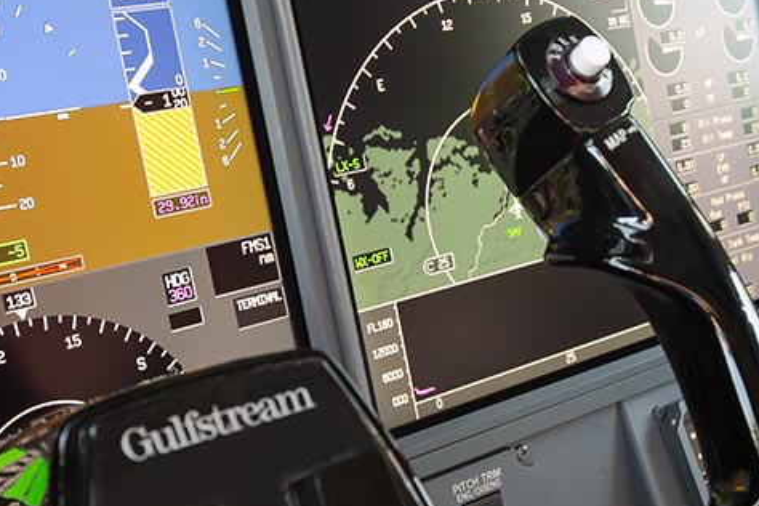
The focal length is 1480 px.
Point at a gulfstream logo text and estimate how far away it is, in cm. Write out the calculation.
Pixel: (213, 425)
Endpoints: (124, 447), (311, 397)
Size in pixels = sqrt((311 - 124)**2 + (447 - 397)**2) = 194 px
Real size ~ 5.1 cm
Depth = focal length * real size / size in pixels = 1480 * 5.1 / 194 = 38.9 cm
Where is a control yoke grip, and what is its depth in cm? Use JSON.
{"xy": [702, 345], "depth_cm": 50.4}
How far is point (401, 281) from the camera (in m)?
0.73
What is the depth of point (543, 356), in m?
0.78
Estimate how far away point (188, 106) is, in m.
0.66
